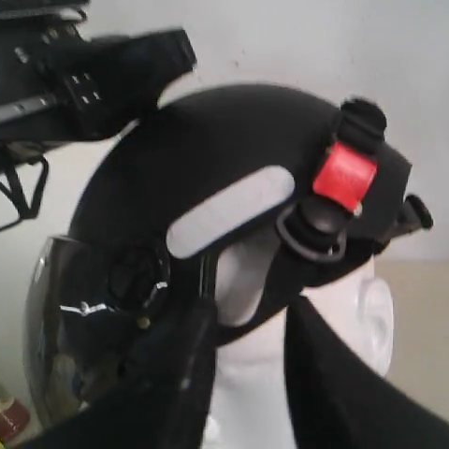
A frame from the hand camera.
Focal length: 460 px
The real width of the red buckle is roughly 0.9 in.
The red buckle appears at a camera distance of 7.8 in.
